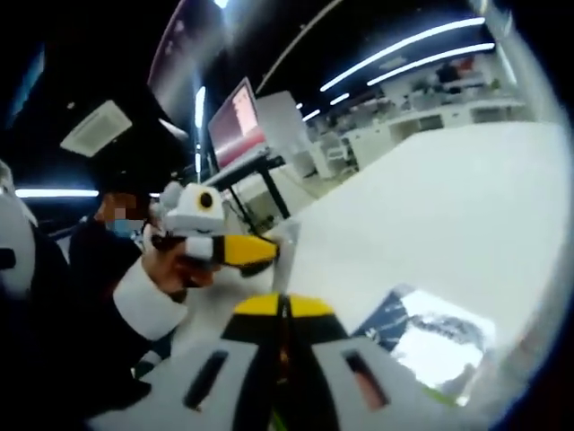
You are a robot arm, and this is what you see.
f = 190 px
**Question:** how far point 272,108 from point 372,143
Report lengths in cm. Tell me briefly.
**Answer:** Somewhere around 292.1 centimeters.

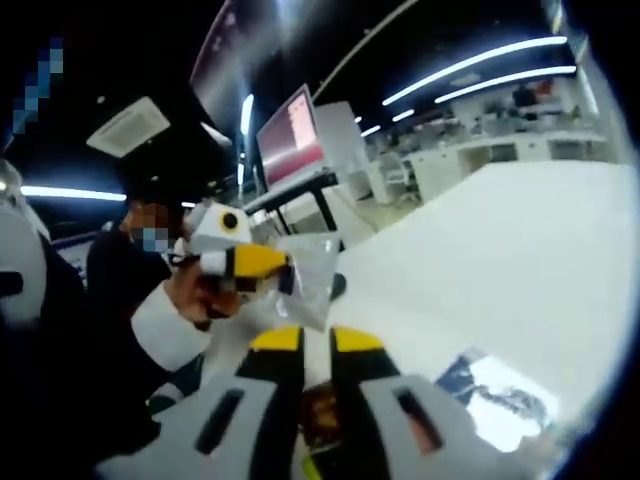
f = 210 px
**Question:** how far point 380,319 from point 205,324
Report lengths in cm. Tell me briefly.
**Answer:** Somewhere around 23.5 centimeters.

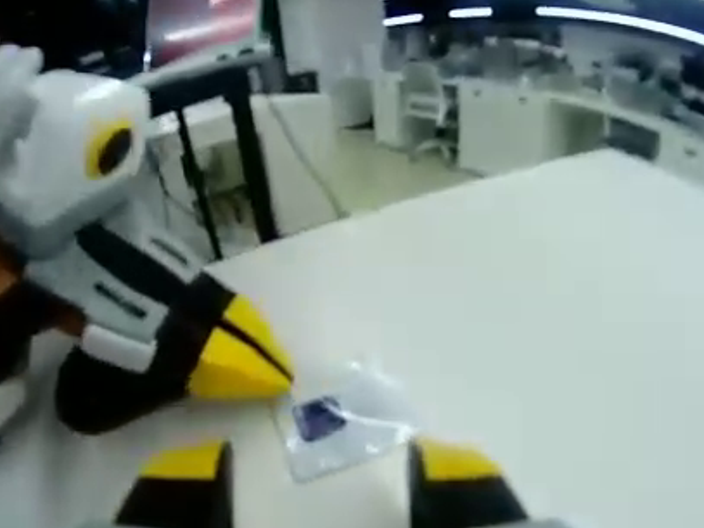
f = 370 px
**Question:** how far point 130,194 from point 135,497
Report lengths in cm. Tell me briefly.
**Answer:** Somewhere around 15.0 centimeters.

